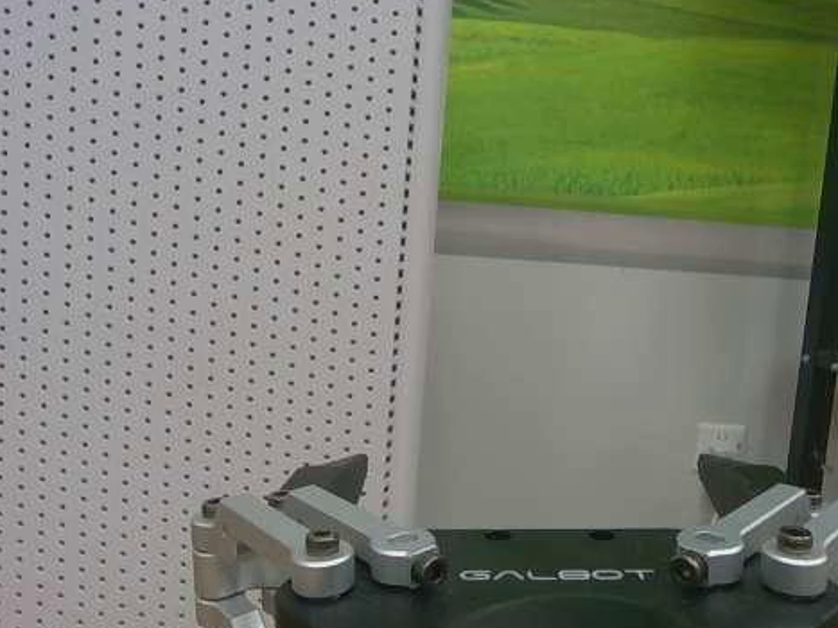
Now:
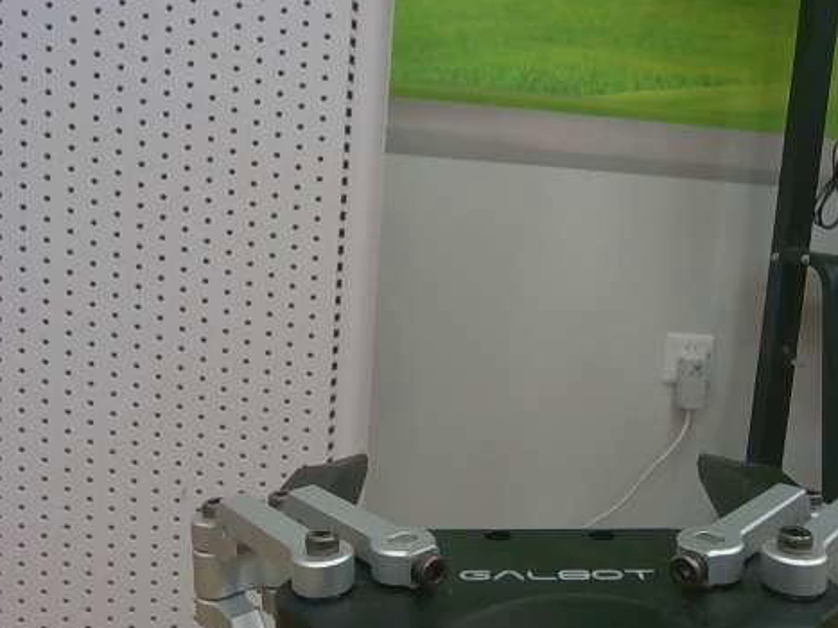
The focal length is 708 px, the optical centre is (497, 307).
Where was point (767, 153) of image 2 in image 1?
[798, 248]
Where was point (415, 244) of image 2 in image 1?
[454, 339]
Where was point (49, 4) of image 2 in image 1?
[134, 201]
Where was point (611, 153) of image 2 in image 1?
[644, 250]
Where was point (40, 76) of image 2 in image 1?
[124, 264]
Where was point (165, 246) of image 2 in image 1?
[232, 412]
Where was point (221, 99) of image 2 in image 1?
[284, 281]
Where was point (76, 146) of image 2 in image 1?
[154, 325]
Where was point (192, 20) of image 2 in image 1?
[259, 211]
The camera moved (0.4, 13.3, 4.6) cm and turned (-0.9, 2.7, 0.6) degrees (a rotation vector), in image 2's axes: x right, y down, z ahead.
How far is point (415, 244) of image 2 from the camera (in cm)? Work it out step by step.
Same point in image 1: (454, 339)
Lens distortion: small
With the camera's turn undone = (454, 339) rotated by (0.9, -2.7, -0.6) degrees = (421, 329)
Parallax in y = 329 - 244 = 85 px
Pixels from centre = 329 - 307 = 22 px
Depth = (focal length * move down - pixels from centre * move ahead) / parallax = (708 * 13.3 - 22 * 4.6) / 85 = (9416.4 - 101.2) / 85 = 9315.2 / 85 = 109.6 cm
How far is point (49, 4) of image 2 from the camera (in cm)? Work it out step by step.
Same point in image 1: (134, 201)
Lens distortion: small
With the camera's turn undone = (134, 201) rotated by (0.9, -2.7, -0.6) degrees = (89, 191)
Parallax in y = 191 - 4 = 187 px
Pixels from centre = 191 - 307 = -116 px
Depth = (focal length * move down - pixels from centre * move ahead) / parallax = (708 * 13.3 - (-116) * 4.6) / 187 = (9416.4 - (-533.6)) / 187 = 9950 / 187 = 53.2 cm
